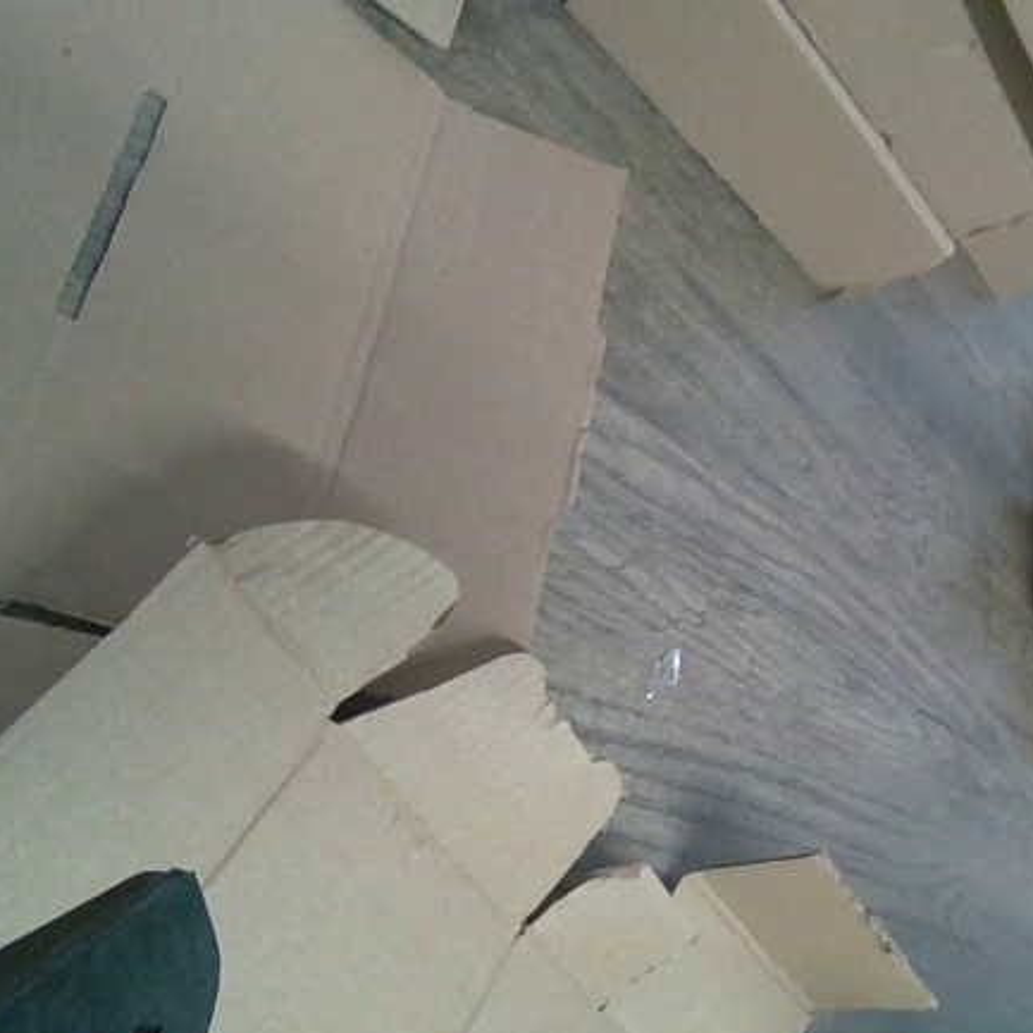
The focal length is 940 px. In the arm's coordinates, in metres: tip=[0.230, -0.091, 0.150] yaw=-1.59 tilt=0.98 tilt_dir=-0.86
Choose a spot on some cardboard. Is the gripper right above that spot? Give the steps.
Cardboard: pixel (733, 72)
Spot straight below the gripper: (132, 829)
Error right in the picture ≈ 0.173 m
Error up in the picture ≈ 0.249 m
Picture right, in the arm's axes = (cos(yaw), sin(yaw)) = (cos(-1.59), sin(-1.59)) = (-0.019, -1.000)
Picture up, in the arm's axes = (-sin(yaw), cos(yaw)) = (1.000, -0.019)
Move = error right * picture right + error up * picture up = 0.173 * (-0.019, -1.000) + 0.249 * (1.000, -0.019) = (0.246, -0.178) m
New position = tip + move = (0.230, -0.091) + (0.246, -0.178) = (0.476, -0.269) m
Length of the move = sqrt(0.246^2 + (-0.178)^2) = 0.304 m
Lined up (within 0.02 m)? 0.304 >= 0.02, so no
